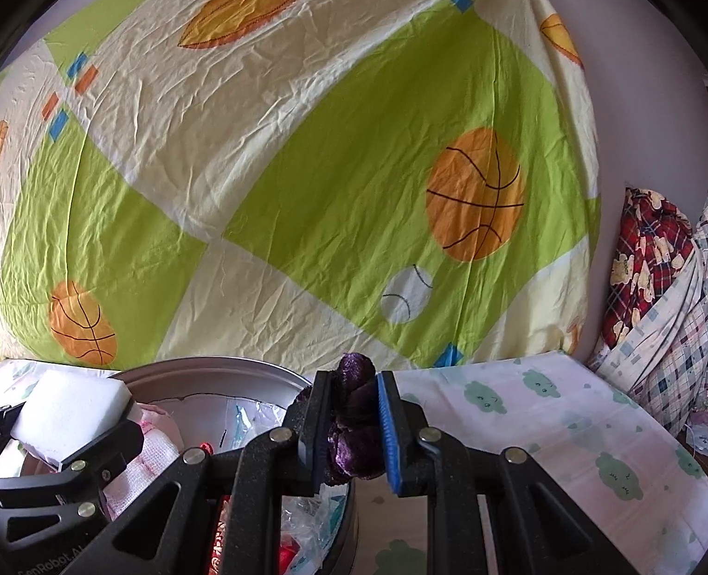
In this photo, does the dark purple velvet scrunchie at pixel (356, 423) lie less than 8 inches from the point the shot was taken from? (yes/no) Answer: Yes.
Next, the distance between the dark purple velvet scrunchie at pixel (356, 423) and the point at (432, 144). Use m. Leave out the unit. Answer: 0.294
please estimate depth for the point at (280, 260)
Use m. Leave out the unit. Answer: 0.306
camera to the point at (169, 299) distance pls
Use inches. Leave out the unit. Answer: 11.4
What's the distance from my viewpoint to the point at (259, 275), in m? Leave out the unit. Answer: 0.306
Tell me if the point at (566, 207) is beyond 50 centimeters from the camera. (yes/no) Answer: No.
